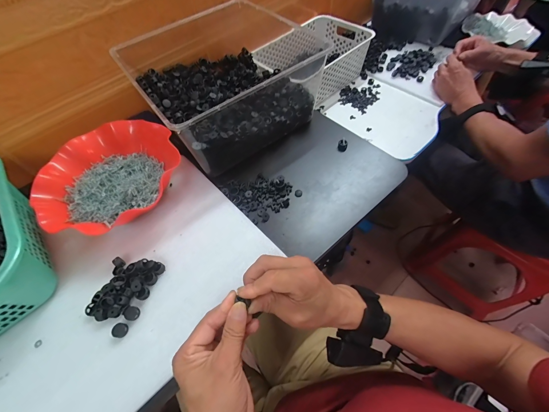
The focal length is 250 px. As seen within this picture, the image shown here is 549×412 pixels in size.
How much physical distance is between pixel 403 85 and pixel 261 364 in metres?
0.833

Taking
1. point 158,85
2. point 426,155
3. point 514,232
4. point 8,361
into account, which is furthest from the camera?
point 426,155

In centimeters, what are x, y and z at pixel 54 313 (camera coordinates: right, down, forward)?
(-30.9, 15.2, 34.6)

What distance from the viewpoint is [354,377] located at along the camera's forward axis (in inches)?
14.51

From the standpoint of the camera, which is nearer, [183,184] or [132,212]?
[132,212]

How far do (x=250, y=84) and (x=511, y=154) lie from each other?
1.858ft

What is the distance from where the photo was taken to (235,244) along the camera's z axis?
0.373 m

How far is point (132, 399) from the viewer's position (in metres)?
0.292

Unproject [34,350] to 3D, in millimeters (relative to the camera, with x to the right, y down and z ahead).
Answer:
(-317, 191, 325)

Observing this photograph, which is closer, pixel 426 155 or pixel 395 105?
pixel 395 105

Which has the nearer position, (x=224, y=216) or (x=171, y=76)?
(x=224, y=216)

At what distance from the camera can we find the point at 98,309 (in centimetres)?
33.0

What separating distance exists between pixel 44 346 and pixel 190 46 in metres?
0.611

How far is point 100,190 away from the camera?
0.422 metres

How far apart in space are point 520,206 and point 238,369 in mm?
707

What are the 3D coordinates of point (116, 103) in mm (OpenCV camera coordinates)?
(-349, -225, 544)

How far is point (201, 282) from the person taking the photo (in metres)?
0.349

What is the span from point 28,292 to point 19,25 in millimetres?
408

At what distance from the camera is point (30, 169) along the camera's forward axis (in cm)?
49.9

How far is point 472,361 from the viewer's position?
300 mm

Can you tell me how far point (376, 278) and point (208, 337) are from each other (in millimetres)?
1060

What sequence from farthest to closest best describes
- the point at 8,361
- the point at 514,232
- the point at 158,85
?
the point at 514,232 > the point at 158,85 > the point at 8,361

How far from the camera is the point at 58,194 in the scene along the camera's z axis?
412mm
